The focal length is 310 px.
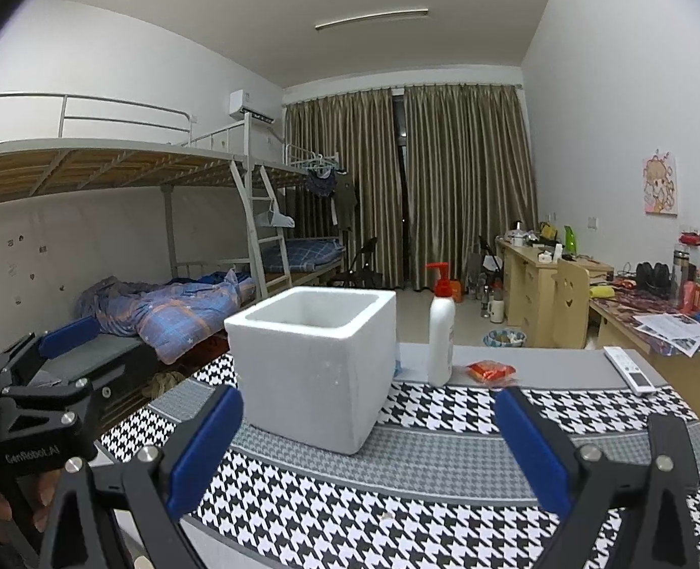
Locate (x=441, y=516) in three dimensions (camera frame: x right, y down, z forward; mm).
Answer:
(86, 225, 229)

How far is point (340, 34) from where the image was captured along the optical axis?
2612mm

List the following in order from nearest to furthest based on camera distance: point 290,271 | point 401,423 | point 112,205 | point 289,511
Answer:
point 289,511
point 401,423
point 112,205
point 290,271

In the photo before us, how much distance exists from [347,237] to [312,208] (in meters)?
0.655

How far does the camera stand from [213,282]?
6.697 ft

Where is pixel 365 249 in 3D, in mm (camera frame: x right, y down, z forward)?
(148, -349, 3052)

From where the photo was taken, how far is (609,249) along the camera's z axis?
1.489 m

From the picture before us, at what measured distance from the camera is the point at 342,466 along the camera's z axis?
31.6 centimetres

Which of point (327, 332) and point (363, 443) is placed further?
point (363, 443)

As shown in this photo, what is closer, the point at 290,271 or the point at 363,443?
the point at 363,443

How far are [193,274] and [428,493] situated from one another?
2843 millimetres

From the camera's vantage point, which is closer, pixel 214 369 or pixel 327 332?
pixel 327 332

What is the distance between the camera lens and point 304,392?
331 millimetres

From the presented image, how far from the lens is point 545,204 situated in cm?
287.4

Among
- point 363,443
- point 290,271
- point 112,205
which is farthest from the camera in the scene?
point 290,271

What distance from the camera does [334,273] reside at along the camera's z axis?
3906mm

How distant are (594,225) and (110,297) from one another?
3397 mm

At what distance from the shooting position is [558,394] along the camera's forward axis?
39.1cm

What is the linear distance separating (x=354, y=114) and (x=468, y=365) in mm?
4047

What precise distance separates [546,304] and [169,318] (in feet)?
6.905

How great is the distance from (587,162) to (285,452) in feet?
8.449

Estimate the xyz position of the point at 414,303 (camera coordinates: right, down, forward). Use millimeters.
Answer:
(734, 213, 3503)

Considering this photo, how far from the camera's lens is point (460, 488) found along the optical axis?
0.859 feet
